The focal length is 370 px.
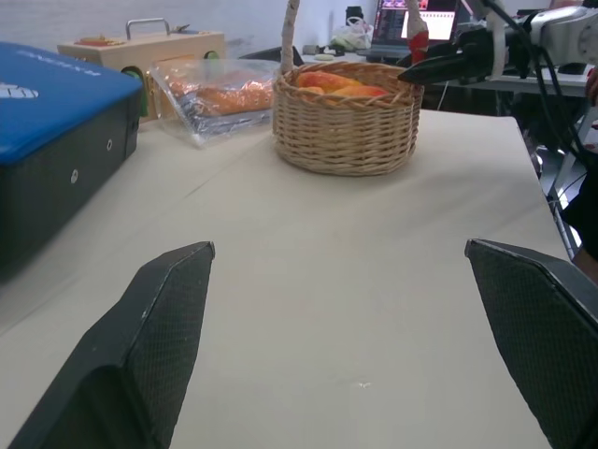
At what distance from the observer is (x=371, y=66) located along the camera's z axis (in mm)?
533

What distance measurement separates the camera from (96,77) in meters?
0.43

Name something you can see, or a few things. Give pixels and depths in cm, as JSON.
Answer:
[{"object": "basket", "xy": [347, 132], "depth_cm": 42.3}]

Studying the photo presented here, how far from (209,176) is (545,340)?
1.451 feet

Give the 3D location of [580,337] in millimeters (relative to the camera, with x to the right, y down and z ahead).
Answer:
(48, 19, 61)

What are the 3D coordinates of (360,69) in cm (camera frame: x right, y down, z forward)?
(9.2, -23.3, 54.4)

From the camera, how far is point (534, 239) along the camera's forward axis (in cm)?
38.4

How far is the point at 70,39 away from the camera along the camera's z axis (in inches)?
26.09

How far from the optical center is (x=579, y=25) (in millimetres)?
368

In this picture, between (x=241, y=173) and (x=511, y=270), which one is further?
(x=241, y=173)

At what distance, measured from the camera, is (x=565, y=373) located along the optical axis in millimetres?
65

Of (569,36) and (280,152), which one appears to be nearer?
(569,36)

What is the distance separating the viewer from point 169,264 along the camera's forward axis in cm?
7.6

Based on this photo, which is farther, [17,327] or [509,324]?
[17,327]

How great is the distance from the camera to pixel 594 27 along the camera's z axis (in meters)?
0.36

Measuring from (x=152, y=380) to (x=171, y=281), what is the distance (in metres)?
0.02

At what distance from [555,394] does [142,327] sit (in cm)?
7.5

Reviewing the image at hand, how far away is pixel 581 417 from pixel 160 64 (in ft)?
2.31
